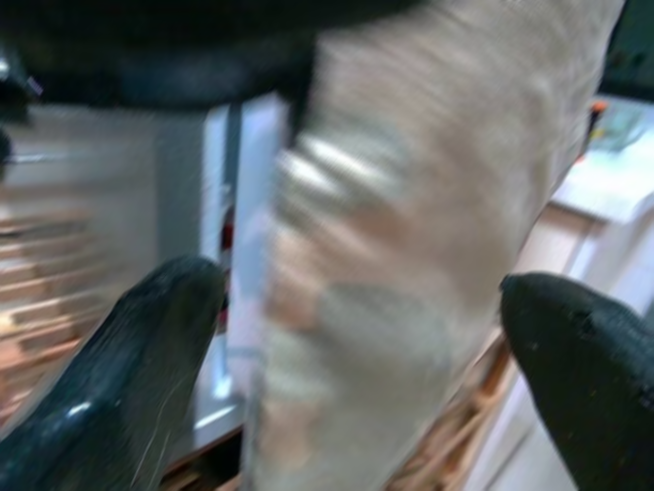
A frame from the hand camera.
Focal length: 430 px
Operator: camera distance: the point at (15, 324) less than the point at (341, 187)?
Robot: No
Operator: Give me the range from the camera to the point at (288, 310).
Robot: 14.7 centimeters
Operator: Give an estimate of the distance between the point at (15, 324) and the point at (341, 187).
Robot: 35.0 centimeters
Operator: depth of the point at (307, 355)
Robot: 15.4 centimeters
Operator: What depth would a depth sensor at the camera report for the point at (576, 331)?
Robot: 7.4 centimeters
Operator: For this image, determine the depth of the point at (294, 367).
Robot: 15.5 centimeters
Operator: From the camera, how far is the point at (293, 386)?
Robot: 15.7 centimeters
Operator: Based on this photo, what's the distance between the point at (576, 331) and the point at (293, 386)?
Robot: 10.6 centimeters
